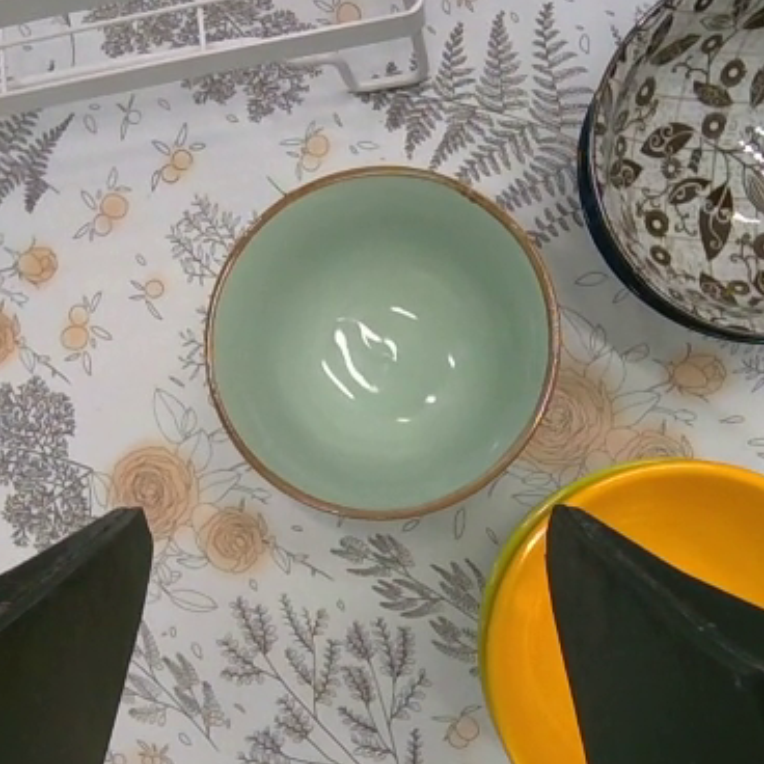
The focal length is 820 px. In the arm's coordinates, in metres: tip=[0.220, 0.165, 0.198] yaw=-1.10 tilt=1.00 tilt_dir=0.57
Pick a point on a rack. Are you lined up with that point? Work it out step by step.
Rack: pixel (69, 7)
Going straight down, the gripper lands at: (410, 523)
Offset right in the image ≈ -0.105 m
Offset up in the image ≈ 0.167 m
Image right, in the arm's axes = (cos(yaw), sin(yaw)) = (cos(-1.10), sin(-1.10)) = (0.454, -0.891)
Image up, in the arm's axes = (-sin(yaw), cos(yaw)) = (0.891, 0.454)
Move = offset right × image right + offset up × image up = -0.105 × (0.454, -0.891) + 0.167 × (0.891, 0.454) = (0.101, 0.169) m
Goal = tip + move = (0.220, 0.165) + (0.101, 0.169) = (0.321, 0.334) m
Distance to move = √(0.101² + 0.169²) = 0.197 m
Lined up (within 0.02 m)? 0.197 ≥ 0.02, so no
